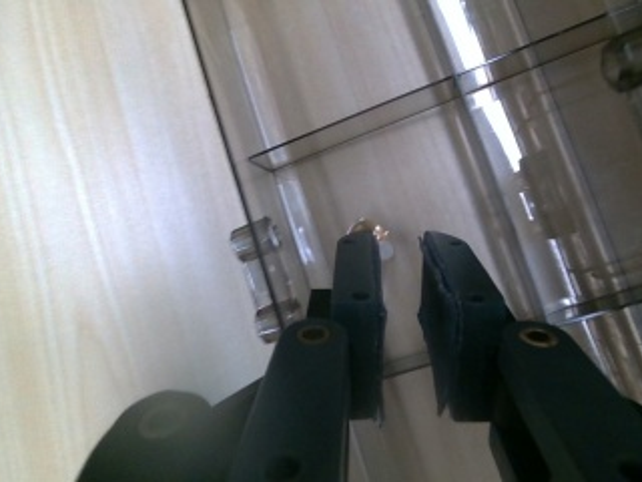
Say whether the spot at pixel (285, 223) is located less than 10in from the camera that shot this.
Yes.
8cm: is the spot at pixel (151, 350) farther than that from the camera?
Yes.
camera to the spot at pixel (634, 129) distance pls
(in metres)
The camera is 0.120m from the spot at pixel (634, 129).
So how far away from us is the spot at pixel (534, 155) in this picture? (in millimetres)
Depth: 127mm.
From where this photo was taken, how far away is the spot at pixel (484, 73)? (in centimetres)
Close to 13.2cm.
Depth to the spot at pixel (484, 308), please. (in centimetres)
The camera is 7.1cm from the spot at pixel (484, 308).
